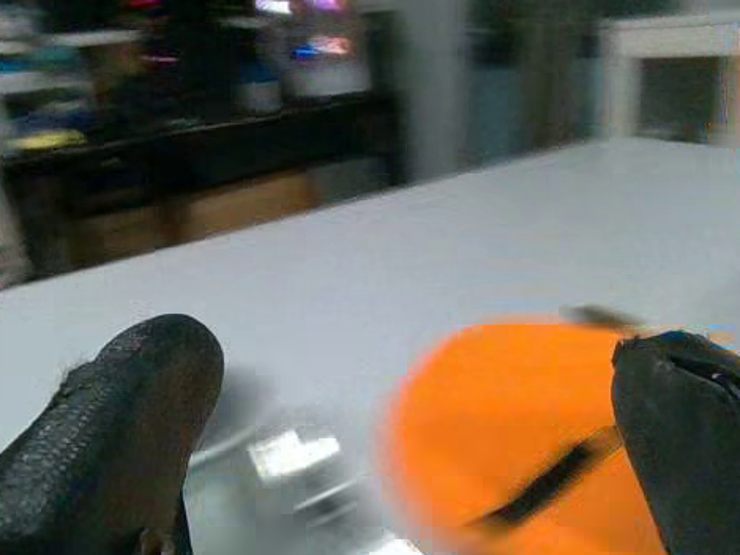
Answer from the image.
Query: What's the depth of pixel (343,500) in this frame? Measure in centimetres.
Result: 30.2
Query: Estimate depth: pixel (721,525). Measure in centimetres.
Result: 7.3
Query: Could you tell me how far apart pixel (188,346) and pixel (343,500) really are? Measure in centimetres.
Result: 23.4
